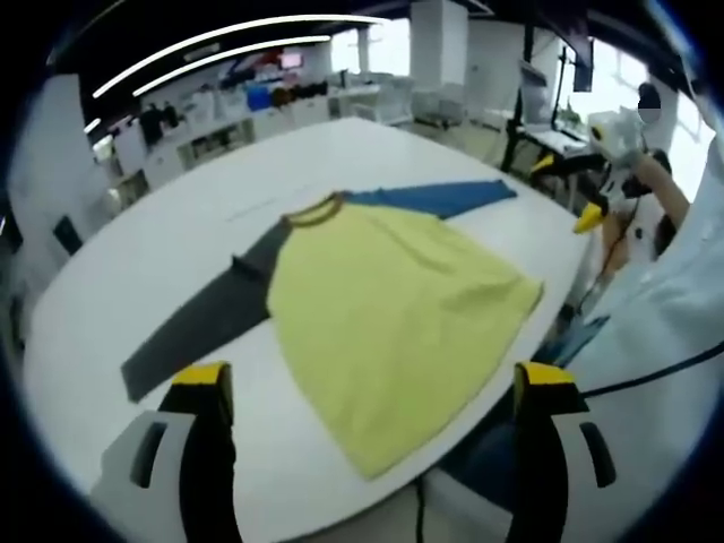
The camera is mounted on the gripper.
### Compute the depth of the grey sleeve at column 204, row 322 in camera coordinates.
0.292 meters.

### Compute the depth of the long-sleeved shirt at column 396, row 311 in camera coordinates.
0.307 meters.

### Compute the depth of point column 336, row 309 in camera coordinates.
0.311 meters.

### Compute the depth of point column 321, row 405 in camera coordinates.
0.225 meters.

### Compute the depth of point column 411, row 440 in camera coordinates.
0.195 meters.

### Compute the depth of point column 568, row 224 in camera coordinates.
0.448 meters.

